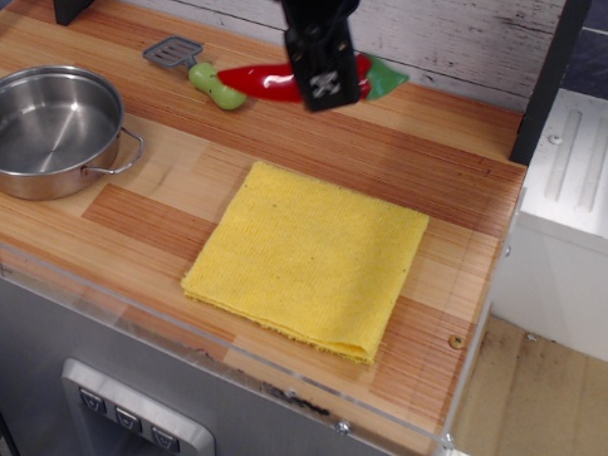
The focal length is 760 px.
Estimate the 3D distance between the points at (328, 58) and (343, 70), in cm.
3.9
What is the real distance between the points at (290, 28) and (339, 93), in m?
0.045
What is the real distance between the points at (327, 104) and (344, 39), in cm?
4.6
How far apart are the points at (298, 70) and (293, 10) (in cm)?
2.9
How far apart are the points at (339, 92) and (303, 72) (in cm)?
3.0
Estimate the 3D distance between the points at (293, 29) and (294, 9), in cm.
5.9
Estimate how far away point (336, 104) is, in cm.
36.4
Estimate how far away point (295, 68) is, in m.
0.336
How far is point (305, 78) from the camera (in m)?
0.341
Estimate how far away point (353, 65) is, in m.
0.336
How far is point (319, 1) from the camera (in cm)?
31.9
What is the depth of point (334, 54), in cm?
33.1
